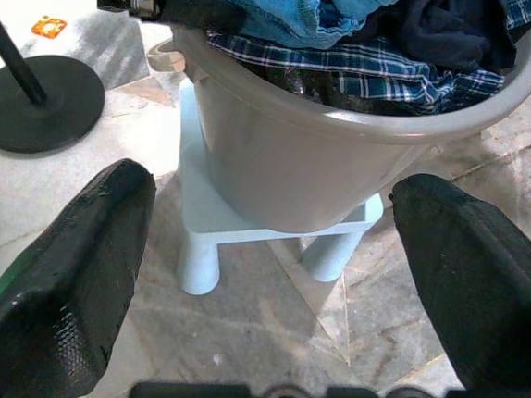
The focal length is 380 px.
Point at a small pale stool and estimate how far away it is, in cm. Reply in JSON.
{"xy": [213, 224], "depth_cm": 50.3}
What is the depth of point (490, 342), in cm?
6.6
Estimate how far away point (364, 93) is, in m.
0.24
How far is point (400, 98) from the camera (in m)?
0.24
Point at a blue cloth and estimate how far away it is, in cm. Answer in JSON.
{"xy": [371, 68], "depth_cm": 23.9}
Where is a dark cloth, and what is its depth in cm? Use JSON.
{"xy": [447, 23], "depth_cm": 25.2}
